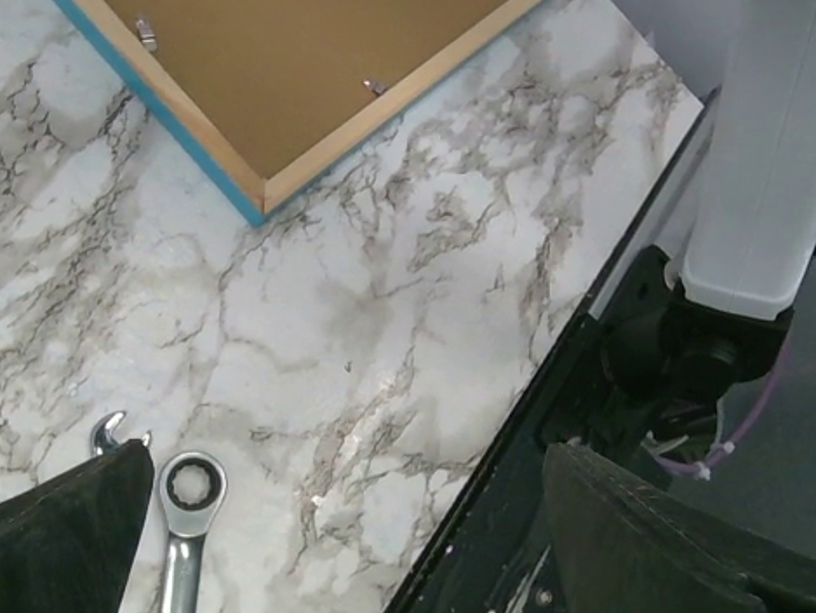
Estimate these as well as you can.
- left or right from the fingertips to the small metal clip at 145,30: left
- gripper advance to level with the brown backing board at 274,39 (mm): 357
